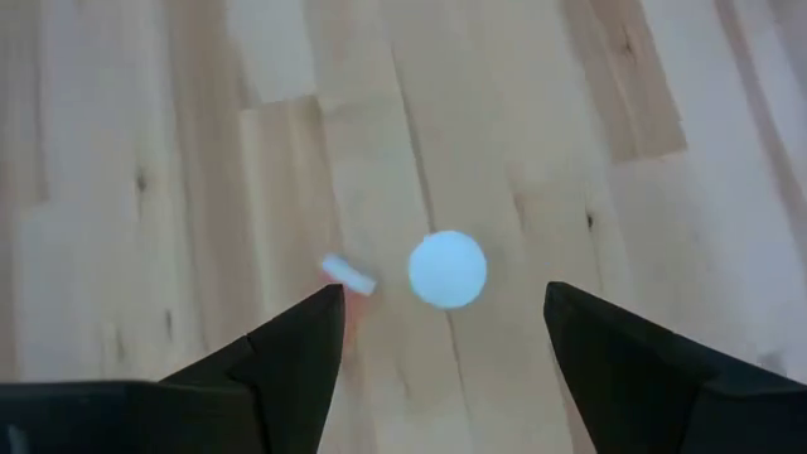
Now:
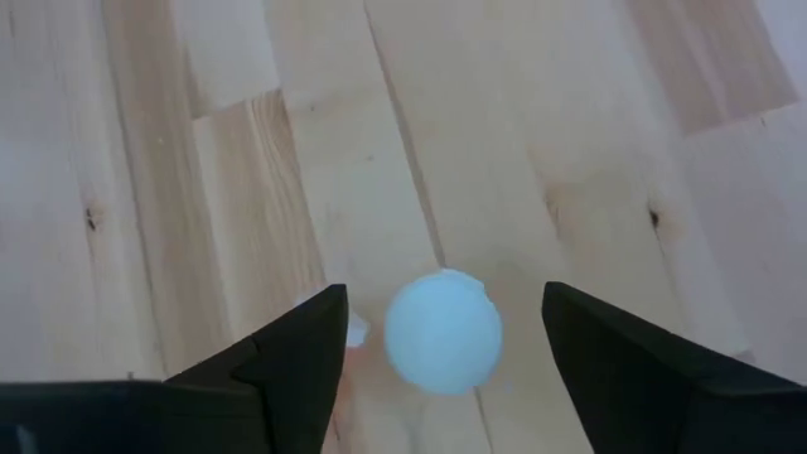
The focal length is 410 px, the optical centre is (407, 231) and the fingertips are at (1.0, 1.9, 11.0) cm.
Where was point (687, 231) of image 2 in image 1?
[613, 234]
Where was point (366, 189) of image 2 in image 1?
[381, 180]
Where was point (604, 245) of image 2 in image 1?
[554, 238]
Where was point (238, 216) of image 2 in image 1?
[274, 191]
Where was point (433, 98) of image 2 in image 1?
[436, 115]
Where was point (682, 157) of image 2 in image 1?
[612, 180]
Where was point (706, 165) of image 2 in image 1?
[627, 187]
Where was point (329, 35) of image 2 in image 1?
[359, 58]
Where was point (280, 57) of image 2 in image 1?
[318, 69]
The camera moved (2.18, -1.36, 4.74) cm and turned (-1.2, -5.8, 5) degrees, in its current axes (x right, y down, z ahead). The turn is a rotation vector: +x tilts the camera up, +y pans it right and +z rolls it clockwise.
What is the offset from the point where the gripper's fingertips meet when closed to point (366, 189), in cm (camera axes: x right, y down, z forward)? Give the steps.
Same point in image 1: (381, 180)
Lens distortion: small
Without the rotation = (381, 180) rotated by (1.2, 5.8, -5) degrees = (418, 172)
Disparity in x = 418 − 366 = 52 px
Pixels from centre = 418 − 407 = 11 px
Depth = (focal length × move right − pixels from centre × move ahead) ÷ disparity = (410 × 2.18 − 11 × 4.74) ÷ 52 = (893.8 − 52.14) ÷ 52 = 841.66 ÷ 52 = 16.2 cm
Right of the camera = (x − centre x) × depth ÷ focal length = (366 − 407) × 16.2 ÷ 410 = -1.6 cm
Down from the camera = (y − centre y) × depth ÷ focal length = (189 − 231) × 16.2 ÷ 410 = -1.7 cm
Offset = (right, down, depth) − fingertips = (-1.6, -1.7, 16.2) − (1.0, 1.9, 11.0) = (-2.6, -3.6, 5.2) cm
Between the fingers? no
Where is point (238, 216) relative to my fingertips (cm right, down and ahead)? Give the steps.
Same point in image 1: (274, 191)
Lens distortion: small
Without the rotation = (274, 191) rotated by (1.2, 5.8, -5) degrees = (315, 193)
Disparity in x = 315 − 238 = 77 px
Pixels from centre = 315 − 407 = -92 px
Depth = (focal length × move right − pixels from centre × move ahead) ÷ disparity = (410 × 2.18 − (-92) × 4.74) ÷ 77 = (893.8 − (-436.08)) ÷ 77 = 1329.88 ÷ 77 = 17.3 cm
Right of the camera = (x − centre x) × depth ÷ focal length = (238 − 407) × 17.3 ÷ 410 = -7.1 cm
Down from the camera = (y − centre y) × depth ÷ focal length = (216 − 231) × 17.3 ÷ 410 = -0.6 cm
Offset = (right, down, depth) − fingertips = (-7.1, -0.6, 17.3) − (1.0, 1.9, 11.0) = (-8.1, -2.5, 6.3) cm
Between the fingers? no
